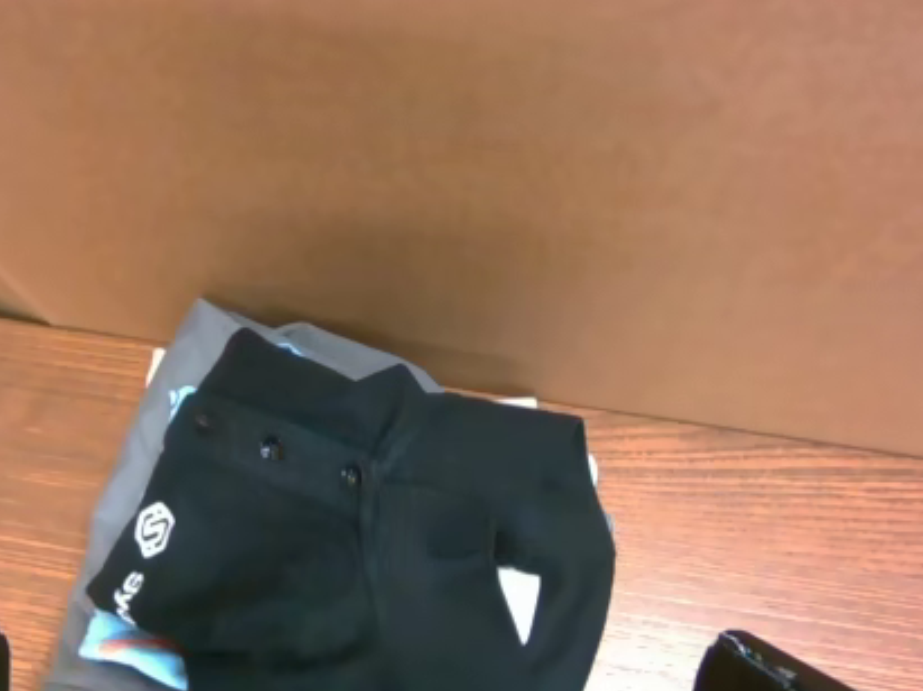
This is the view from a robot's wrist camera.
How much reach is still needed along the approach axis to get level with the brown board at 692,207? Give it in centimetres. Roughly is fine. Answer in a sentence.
Measured along the approach axis, the fingertips are short of the brown board at 692,207 by 23 centimetres.
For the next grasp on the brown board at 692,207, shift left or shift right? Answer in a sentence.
Relative to the end effector, the brown board at 692,207 falls on the right.
